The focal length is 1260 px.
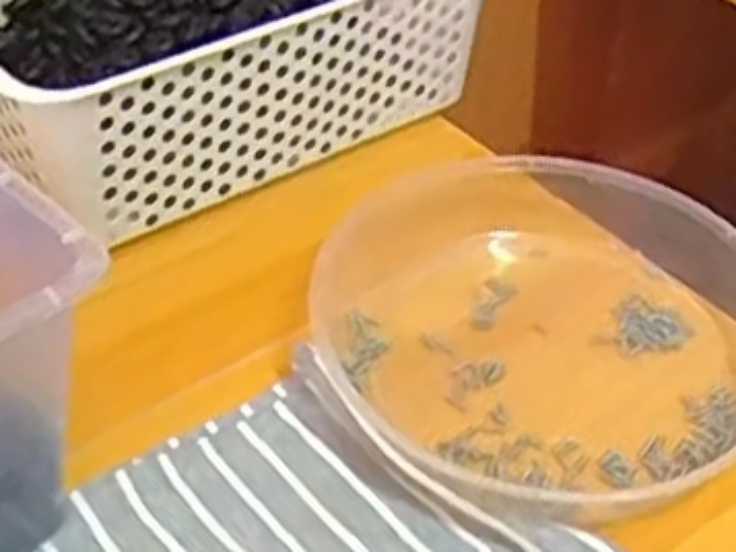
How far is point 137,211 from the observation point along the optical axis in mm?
665

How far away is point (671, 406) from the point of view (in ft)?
1.981

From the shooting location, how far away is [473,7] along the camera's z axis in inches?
28.34

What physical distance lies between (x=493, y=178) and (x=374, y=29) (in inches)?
4.15

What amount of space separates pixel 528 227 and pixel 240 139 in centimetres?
16.6

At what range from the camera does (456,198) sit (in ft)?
2.208

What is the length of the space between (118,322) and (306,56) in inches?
6.90

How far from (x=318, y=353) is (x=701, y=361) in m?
0.194

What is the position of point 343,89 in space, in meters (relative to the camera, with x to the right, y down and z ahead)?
(-0.014, -0.104, 0.706)

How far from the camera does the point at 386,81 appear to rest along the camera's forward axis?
28.65 inches

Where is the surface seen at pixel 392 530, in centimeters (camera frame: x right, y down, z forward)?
(1.1, 10.8, 54.2)

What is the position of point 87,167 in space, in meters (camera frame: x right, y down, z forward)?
(-0.137, -0.053, 0.629)

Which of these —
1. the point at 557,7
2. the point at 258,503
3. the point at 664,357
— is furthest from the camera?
the point at 557,7

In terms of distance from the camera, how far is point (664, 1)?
119.8 cm

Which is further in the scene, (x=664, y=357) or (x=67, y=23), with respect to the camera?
(x=67, y=23)

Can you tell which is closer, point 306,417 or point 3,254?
point 3,254

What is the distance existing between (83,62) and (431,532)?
0.359 metres

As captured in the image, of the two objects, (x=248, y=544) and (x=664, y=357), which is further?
(x=664, y=357)

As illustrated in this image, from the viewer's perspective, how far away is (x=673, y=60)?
49.57 inches

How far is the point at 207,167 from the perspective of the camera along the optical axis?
2.238 feet

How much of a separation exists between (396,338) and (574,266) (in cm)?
11.4

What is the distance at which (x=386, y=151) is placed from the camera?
0.757 meters

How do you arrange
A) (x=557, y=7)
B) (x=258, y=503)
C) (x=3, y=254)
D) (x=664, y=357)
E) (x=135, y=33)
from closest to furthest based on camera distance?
1. (x=3, y=254)
2. (x=258, y=503)
3. (x=664, y=357)
4. (x=135, y=33)
5. (x=557, y=7)
